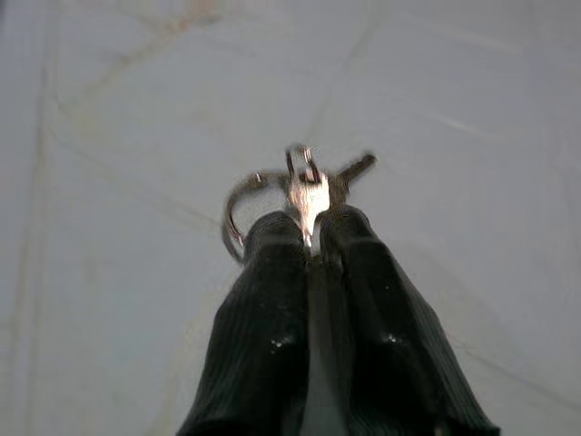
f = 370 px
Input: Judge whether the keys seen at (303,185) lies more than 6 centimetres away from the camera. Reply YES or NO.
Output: YES
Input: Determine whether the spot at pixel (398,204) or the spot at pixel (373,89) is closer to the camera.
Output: spot at pixel (398,204)
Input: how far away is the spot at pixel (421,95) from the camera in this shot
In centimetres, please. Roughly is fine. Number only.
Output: 18
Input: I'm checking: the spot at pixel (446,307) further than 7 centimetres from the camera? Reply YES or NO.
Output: YES
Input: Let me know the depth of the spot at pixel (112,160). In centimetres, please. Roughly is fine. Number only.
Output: 14
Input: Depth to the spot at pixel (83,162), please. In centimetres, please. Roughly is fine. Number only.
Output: 13
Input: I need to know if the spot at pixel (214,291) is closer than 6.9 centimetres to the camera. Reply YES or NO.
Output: NO
